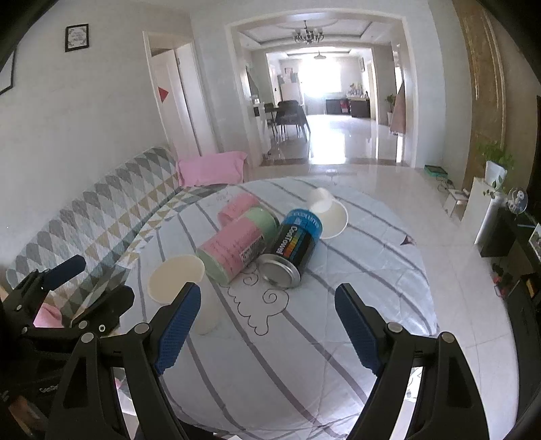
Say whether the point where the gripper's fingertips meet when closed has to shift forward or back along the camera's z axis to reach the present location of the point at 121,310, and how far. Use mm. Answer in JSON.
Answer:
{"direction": "back", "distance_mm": 20}

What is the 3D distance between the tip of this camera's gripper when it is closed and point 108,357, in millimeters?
101

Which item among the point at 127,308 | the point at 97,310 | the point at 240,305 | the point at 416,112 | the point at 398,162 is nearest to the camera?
the point at 97,310

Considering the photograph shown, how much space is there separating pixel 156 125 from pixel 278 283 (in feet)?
6.590

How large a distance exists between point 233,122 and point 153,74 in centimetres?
126.1

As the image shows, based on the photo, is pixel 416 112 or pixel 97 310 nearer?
pixel 97 310

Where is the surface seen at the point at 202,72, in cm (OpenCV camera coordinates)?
(-82.8, -205.7, 200.5)

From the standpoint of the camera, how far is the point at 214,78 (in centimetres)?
205.2

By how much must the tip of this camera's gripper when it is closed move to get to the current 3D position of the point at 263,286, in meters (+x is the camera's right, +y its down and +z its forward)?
(-0.006, 0.040, 0.164)

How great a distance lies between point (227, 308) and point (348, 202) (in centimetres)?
32.8

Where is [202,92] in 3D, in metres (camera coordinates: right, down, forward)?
(-0.844, -1.811, 2.170)

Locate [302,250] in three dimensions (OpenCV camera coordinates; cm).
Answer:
(4.6, 2.3, 27.1)

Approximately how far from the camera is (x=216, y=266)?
10.93 inches

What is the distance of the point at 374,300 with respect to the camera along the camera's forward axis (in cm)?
23.4

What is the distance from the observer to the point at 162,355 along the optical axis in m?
0.063

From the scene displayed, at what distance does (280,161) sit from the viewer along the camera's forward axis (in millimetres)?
2977

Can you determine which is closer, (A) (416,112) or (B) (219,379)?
(B) (219,379)

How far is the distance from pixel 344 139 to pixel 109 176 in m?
3.746

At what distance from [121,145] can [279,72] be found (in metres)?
4.726

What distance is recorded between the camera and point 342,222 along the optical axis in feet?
1.098

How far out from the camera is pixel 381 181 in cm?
200.6

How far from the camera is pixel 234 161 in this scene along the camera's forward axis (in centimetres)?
145.7

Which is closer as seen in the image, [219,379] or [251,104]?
[219,379]

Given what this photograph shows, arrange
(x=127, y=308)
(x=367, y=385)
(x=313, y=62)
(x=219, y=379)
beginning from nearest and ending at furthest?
(x=127, y=308) → (x=367, y=385) → (x=219, y=379) → (x=313, y=62)

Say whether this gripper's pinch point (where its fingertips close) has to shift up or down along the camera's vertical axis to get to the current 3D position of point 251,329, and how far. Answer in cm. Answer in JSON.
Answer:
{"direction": "down", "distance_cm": 8.4}

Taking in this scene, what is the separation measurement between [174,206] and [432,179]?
9.104 feet

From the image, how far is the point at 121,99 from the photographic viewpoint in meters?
1.117
